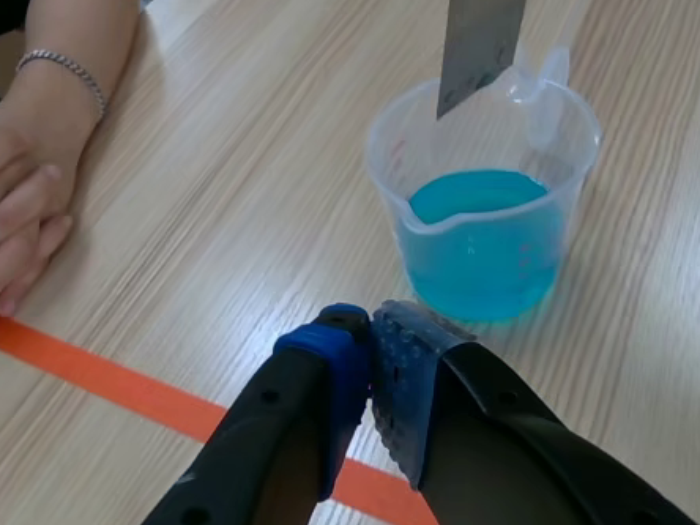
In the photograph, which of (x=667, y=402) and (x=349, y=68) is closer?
(x=667, y=402)

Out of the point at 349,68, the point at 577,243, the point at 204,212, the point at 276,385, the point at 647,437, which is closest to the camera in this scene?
the point at 276,385

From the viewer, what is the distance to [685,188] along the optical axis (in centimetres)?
33.5

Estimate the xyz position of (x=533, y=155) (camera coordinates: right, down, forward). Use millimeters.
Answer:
(88, -51, 305)

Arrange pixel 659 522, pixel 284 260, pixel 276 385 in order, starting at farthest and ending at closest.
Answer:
pixel 284 260
pixel 276 385
pixel 659 522

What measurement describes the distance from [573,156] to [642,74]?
0.555 ft

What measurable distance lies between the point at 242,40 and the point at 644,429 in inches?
16.57

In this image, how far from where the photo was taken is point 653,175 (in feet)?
1.129

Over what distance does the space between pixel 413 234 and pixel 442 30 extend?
26.6 centimetres

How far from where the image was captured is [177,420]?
0.297 metres

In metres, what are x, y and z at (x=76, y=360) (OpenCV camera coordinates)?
(-0.151, 0.054, 0.332)

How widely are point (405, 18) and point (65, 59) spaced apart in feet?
0.838

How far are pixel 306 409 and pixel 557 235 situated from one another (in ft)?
0.669

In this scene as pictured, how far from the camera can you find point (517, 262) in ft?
0.871

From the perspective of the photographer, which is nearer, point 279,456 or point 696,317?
point 279,456

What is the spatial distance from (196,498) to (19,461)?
283 mm

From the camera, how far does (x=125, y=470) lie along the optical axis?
0.930ft

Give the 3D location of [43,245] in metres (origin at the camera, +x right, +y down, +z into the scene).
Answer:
(-0.187, -0.011, 0.370)

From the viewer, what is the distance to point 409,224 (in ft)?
0.847

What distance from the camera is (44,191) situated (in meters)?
0.368

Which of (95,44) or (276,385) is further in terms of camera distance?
(95,44)

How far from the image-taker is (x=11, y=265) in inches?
13.69

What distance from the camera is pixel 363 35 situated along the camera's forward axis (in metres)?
0.487
